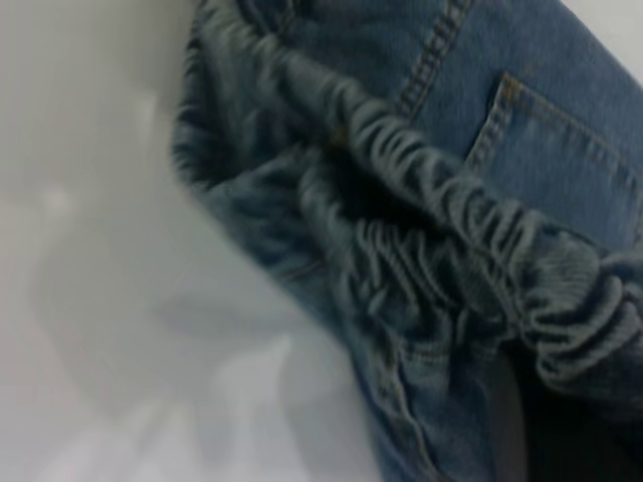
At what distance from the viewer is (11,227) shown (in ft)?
0.54

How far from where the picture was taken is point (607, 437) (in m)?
0.10

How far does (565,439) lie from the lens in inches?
3.60

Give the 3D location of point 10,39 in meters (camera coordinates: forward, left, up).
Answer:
(0.165, 0.084, 0.055)

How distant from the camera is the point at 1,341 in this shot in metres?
0.17

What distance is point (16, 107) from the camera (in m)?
0.17

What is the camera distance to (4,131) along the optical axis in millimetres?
164

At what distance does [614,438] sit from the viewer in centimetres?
9.9

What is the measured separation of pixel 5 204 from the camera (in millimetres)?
165

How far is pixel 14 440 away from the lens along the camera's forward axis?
0.553ft
